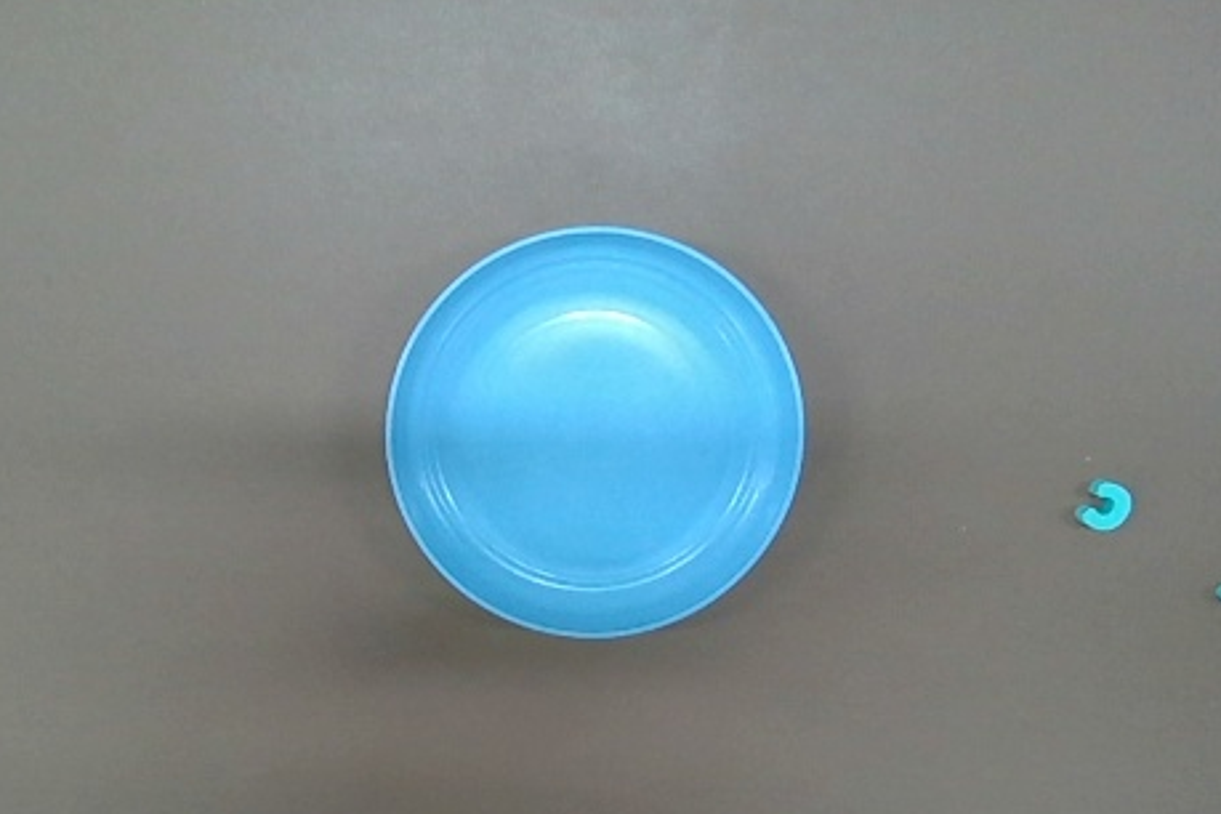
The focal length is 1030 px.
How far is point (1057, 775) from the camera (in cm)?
56.3
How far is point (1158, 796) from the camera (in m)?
0.57
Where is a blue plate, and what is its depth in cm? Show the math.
Position in the image: (597, 429)
Edge pixels: (448, 578), (741, 285)
Span in the image = √((741 - 448)² + (578 - 285)²) = 414 px
True span ≈ 19.7 cm
Distance from the camera = focal length × true span / span in the image = 1030 × 19.7 / 414 = 49.0 cm
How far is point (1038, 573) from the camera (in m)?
0.53
